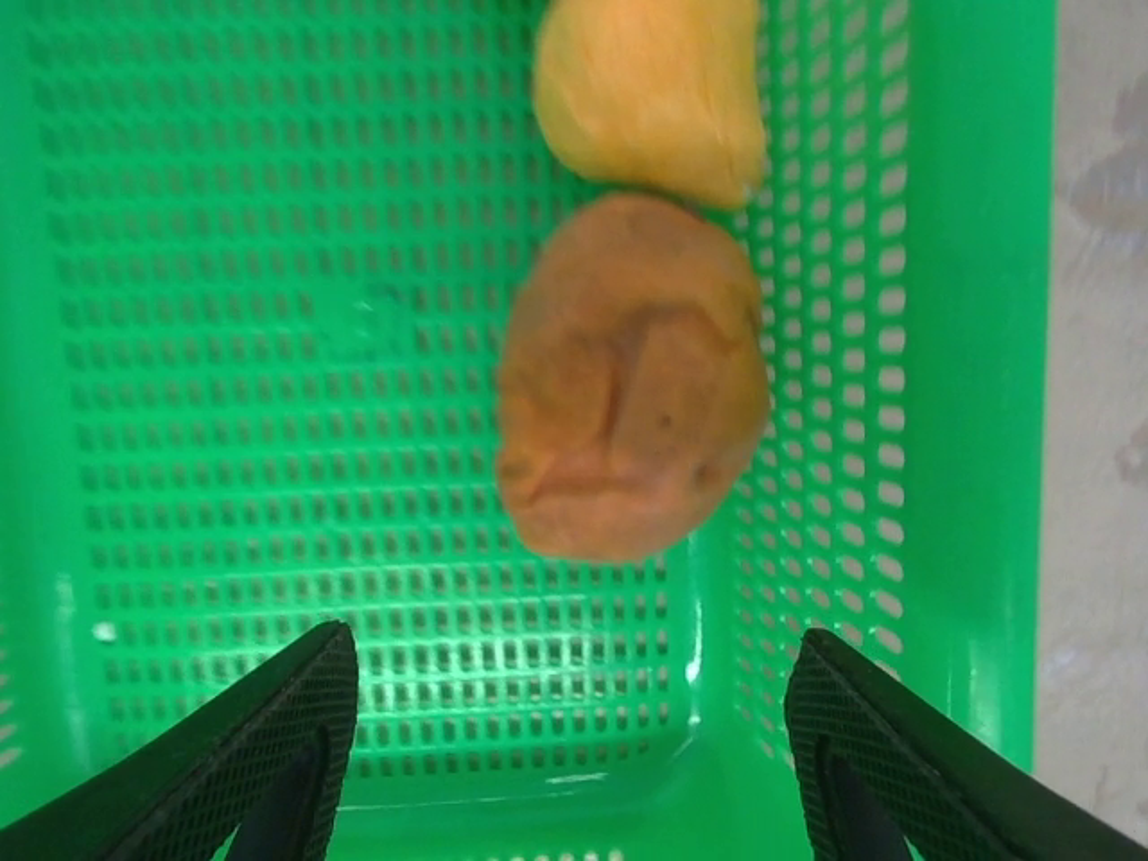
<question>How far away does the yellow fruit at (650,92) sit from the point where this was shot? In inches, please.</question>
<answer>6.0</answer>
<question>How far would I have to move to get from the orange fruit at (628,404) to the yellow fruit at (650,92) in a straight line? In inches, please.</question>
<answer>2.7</answer>
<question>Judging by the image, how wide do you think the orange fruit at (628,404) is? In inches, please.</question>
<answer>2.4</answer>
